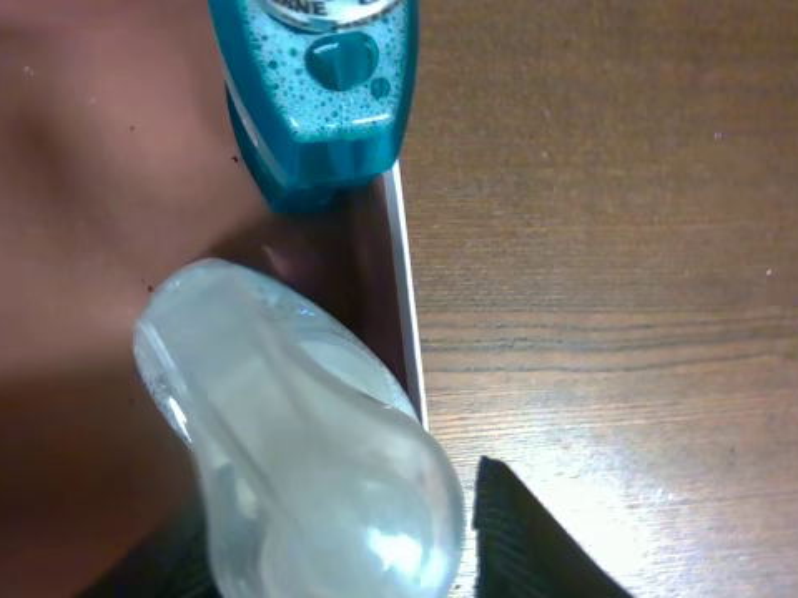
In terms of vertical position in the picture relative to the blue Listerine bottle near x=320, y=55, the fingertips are further down.
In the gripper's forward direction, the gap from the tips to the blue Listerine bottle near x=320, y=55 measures 1.2 inches.
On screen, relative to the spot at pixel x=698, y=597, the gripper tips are higher.
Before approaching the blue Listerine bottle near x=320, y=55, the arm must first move 0.1 inches to the left and 2.8 inches up.
